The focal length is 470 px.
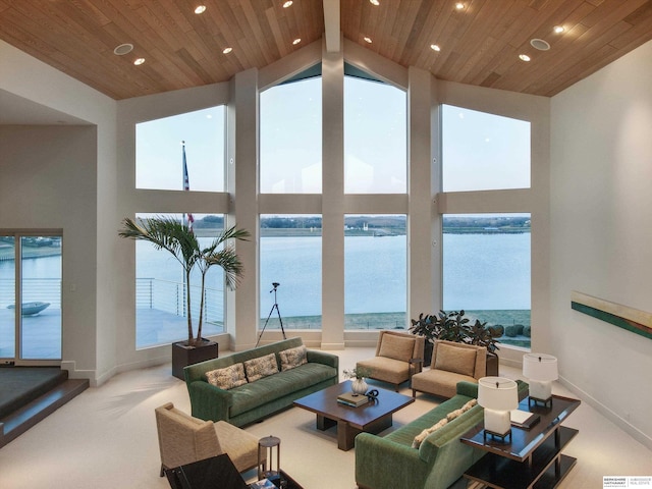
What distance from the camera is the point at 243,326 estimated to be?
909 cm

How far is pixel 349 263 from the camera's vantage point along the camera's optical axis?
31.5 ft

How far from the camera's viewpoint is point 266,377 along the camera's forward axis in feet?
21.2

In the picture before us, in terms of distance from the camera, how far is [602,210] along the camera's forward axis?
20.4ft

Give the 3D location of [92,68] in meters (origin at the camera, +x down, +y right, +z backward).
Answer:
(-2.44, -3.24, -6.54)

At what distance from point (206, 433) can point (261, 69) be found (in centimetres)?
732

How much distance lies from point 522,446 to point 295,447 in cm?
244

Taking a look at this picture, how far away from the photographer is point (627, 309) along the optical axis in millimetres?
5578

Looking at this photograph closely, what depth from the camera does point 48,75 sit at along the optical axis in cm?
616

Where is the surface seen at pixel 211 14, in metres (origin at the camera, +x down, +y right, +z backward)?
(-3.13, -1.56, -6.42)

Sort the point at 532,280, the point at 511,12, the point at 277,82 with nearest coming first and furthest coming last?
the point at 511,12
the point at 532,280
the point at 277,82

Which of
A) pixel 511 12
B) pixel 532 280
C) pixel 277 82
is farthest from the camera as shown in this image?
pixel 277 82

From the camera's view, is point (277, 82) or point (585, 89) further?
point (277, 82)

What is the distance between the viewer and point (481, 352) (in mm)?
6605

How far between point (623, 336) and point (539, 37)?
3.82 metres

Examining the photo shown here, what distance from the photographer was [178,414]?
447cm

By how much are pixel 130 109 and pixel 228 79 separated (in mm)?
2010

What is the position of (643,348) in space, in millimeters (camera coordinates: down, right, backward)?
(1194, 3628, -5387)

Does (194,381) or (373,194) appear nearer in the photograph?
(194,381)

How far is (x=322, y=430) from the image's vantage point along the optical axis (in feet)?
18.7

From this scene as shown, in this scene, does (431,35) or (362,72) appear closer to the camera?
(431,35)

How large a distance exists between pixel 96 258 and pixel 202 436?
14.3 feet

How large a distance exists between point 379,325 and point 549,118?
492 centimetres
